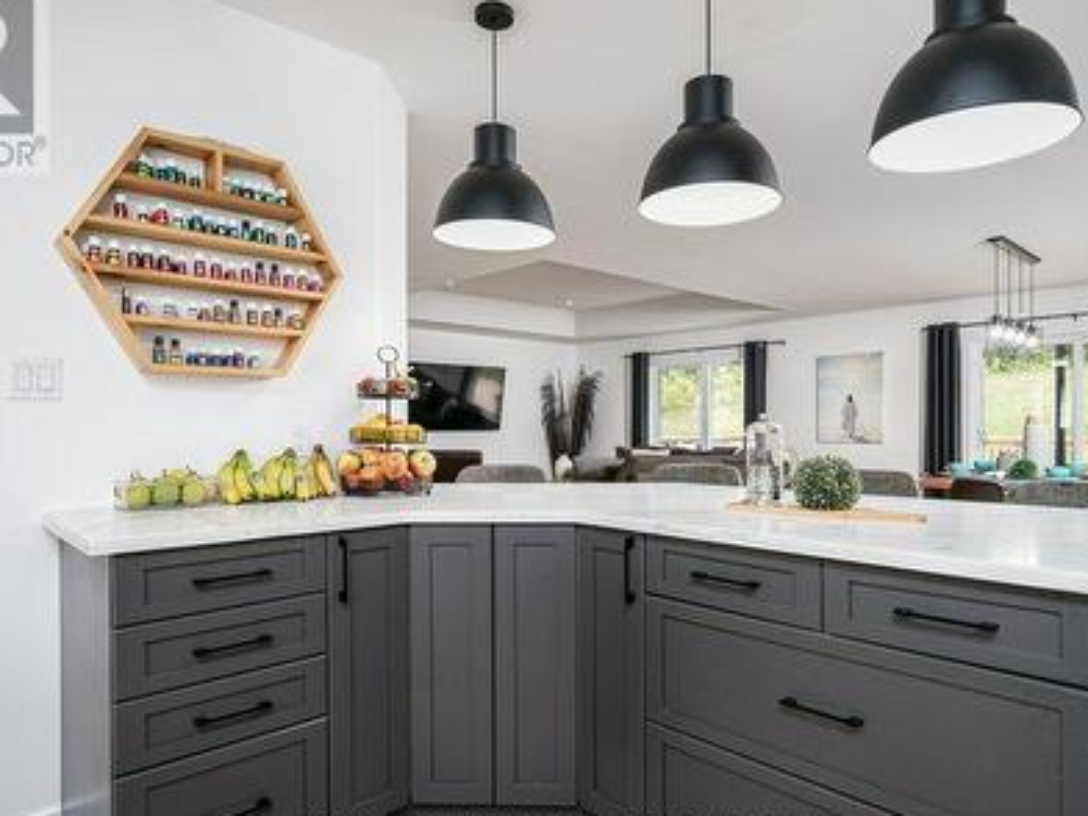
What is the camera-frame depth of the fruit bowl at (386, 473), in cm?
253.9
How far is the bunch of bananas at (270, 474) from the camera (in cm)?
239.8
